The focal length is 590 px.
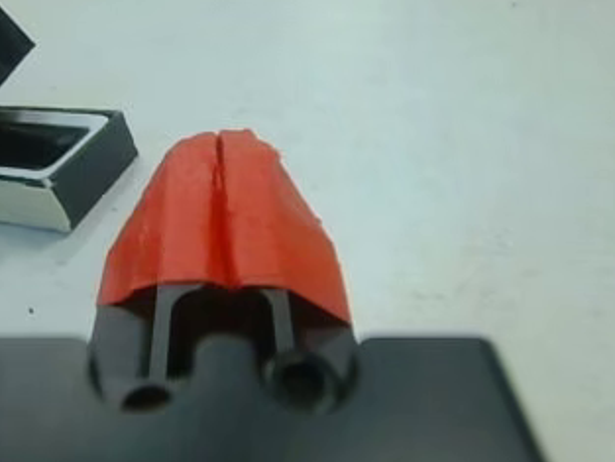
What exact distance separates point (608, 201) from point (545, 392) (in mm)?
64

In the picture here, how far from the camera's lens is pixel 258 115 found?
236 millimetres

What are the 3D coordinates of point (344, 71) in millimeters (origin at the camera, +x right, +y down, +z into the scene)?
(15, -67, 251)

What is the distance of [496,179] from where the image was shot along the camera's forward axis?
182 millimetres

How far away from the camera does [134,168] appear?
22.5 cm

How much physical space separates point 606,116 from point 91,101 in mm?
213

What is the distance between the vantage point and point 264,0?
1.064ft

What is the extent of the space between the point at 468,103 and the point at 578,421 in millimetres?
122

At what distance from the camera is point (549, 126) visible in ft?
0.65

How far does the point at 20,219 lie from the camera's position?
20.5cm

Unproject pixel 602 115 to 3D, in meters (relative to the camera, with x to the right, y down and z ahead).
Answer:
(0.091, -0.037, 0.198)

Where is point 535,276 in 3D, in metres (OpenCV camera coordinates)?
(0.054, 0.011, 0.153)

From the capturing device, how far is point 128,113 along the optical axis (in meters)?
0.26

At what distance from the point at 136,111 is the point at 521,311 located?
0.604 ft

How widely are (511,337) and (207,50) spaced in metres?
0.21

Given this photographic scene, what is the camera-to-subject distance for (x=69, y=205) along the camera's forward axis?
0.20 metres

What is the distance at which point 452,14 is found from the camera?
0.885 ft
